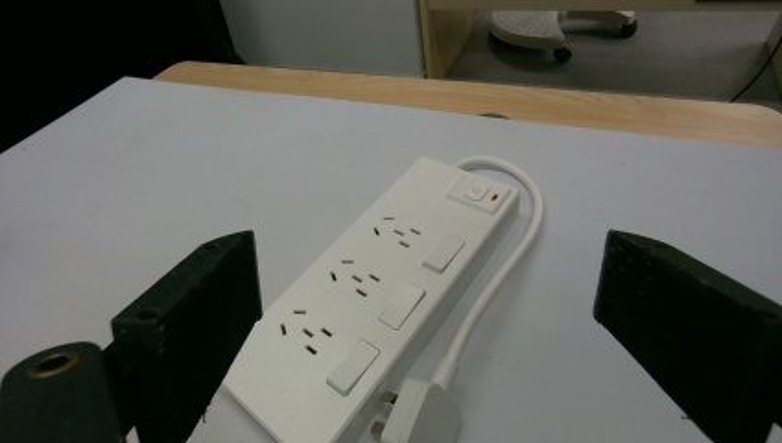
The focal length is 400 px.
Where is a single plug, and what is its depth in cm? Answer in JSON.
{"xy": [419, 416], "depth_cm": 17.8}
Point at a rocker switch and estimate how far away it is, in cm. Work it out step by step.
Position in the image: (355, 366)
Edges: (335, 388), (371, 346)
Span in the image = sqrt((371 - 335)**2 + (388 - 346)**2) = 55 px
Physical span ~ 2.8 cm
Depth = focal length * physical span / span in the image = 400 * 2.8 / 55 = 20.4 cm
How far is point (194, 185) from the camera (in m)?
0.382
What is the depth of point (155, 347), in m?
0.061
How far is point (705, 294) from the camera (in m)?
0.069
